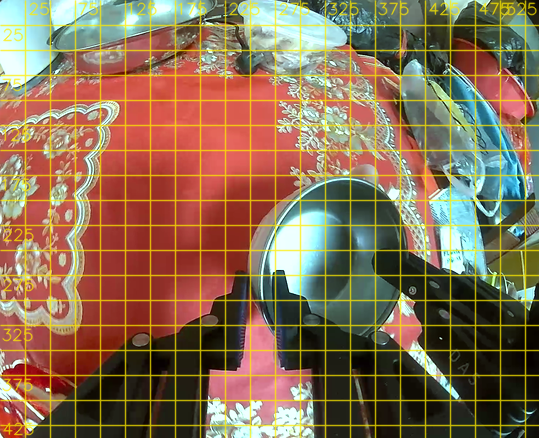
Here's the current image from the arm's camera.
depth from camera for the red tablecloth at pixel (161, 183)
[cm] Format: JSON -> {"answer_cm": 19.8}
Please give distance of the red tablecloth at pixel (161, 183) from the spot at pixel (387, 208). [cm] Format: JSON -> {"answer_cm": 19.4}
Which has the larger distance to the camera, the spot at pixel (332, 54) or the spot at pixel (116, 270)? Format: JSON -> {"answer": "spot at pixel (332, 54)"}
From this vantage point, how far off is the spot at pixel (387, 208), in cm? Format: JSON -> {"answer_cm": 12.9}
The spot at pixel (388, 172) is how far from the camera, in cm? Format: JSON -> {"answer_cm": 28.8}
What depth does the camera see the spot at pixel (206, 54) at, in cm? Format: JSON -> {"answer_cm": 27.9}
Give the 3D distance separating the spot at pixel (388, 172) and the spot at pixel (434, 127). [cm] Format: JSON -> {"answer_cm": 14.3}
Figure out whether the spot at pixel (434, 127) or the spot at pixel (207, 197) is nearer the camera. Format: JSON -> {"answer": "spot at pixel (207, 197)"}
